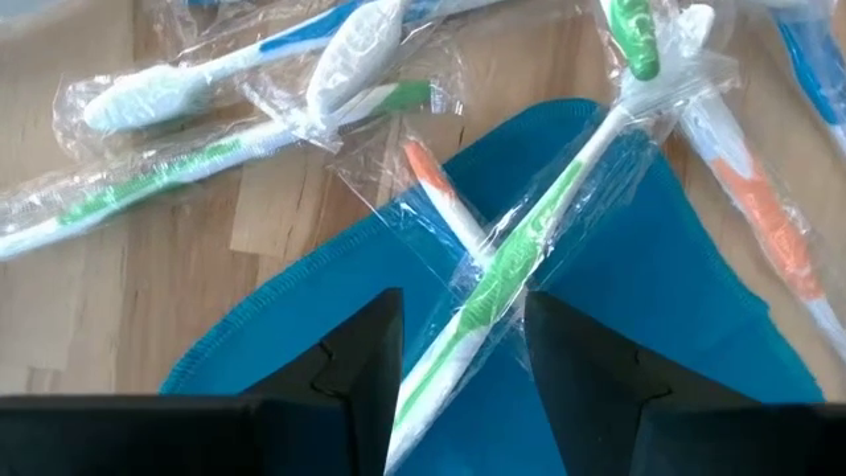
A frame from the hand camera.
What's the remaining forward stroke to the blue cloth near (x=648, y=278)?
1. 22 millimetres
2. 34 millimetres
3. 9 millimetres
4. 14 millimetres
2
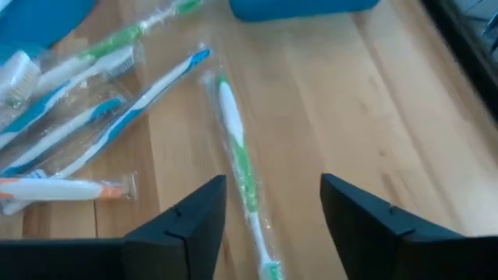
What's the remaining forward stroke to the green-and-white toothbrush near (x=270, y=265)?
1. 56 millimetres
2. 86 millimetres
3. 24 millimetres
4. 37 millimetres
4
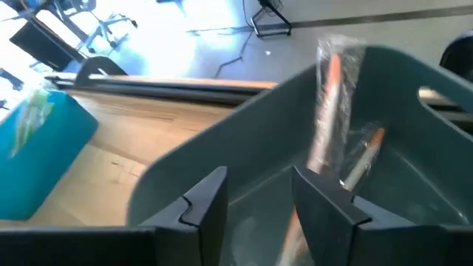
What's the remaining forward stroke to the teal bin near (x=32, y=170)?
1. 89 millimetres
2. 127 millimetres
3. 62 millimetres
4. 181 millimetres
4
